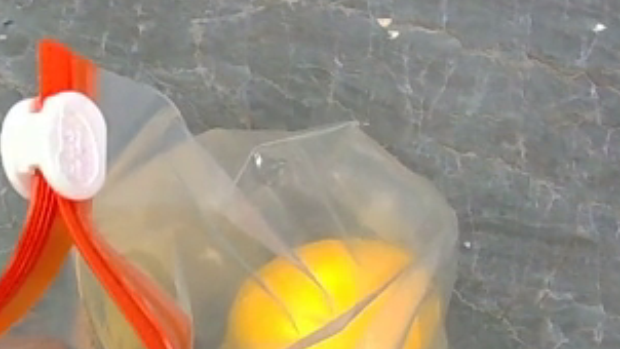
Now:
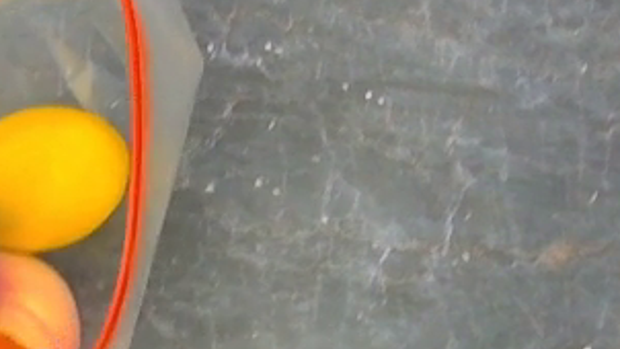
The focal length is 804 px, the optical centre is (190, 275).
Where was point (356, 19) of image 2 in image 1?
[444, 151]
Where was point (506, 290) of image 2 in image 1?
out of view
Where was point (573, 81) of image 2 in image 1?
out of view
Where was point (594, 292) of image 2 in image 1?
out of view
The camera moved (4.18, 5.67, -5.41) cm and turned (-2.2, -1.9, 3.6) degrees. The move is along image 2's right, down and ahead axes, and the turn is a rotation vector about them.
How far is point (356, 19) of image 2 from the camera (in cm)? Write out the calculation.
Match in image 1: (444, 151)
Lens distortion: small
Corrected for the turn = (444, 151) rotated by (2.2, 1.9, -3.6) degrees = (466, 101)
Disparity in x = 466 - 356 = 110 px
Pixels from centre = 466 - 190 = 276 px
Depth = (focal length * move right - pixels from centre * move ahead) / disparity = (804 * 4.18 - 276 * (-5.41)) / 110 = (3360.72 - (-1493.16)) / 110 = 4853.88 / 110 = 44.1 cm
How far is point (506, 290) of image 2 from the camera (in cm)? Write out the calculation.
Match in image 1: out of view, so can't triangulate
Depth ~ 43.6 cm
